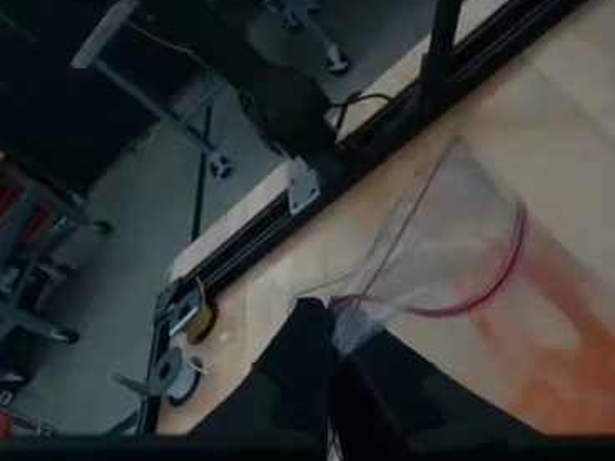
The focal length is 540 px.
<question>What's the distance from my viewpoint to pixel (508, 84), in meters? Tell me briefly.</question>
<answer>Somewhere near 0.57 m.</answer>
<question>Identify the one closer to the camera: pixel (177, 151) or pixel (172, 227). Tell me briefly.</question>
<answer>Pixel (172, 227) is the nearer one.</answer>
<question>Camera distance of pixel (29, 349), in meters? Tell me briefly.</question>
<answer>Around 3.63 m.</answer>
